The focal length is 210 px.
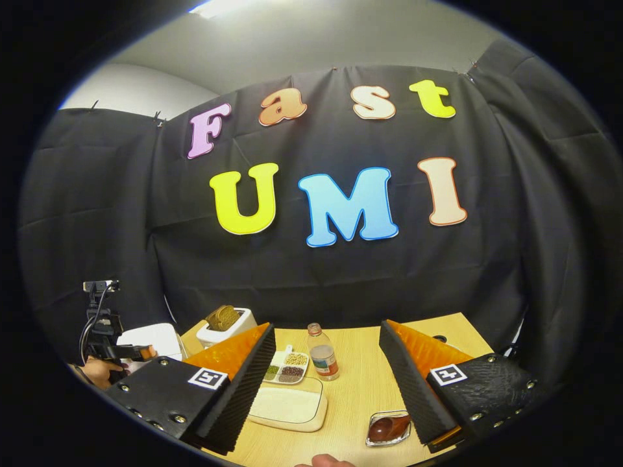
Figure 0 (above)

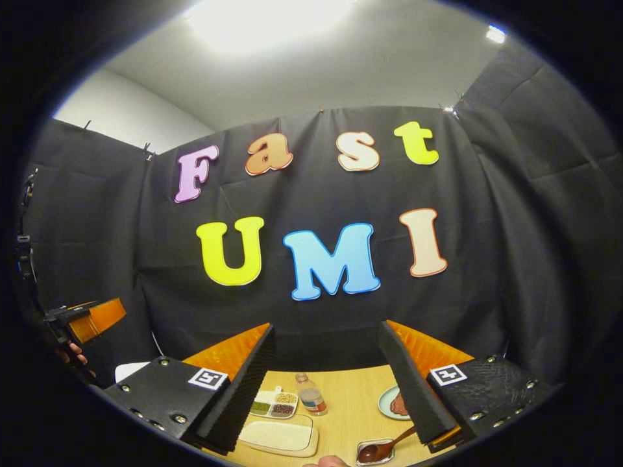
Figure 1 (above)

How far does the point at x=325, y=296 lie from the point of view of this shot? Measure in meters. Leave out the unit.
0.751
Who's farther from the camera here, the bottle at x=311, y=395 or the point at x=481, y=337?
point at x=481, y=337
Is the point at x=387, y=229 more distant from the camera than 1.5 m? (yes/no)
no
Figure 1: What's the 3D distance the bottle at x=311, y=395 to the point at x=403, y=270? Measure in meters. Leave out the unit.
0.589
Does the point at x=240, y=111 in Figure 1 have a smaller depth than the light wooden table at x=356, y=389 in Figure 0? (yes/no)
no
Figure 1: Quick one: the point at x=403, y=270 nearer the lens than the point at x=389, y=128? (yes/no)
yes
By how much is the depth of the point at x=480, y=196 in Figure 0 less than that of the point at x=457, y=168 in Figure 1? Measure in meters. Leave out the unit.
0.148
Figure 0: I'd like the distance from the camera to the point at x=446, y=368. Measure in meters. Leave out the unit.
0.058
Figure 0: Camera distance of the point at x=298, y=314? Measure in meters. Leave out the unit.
0.798
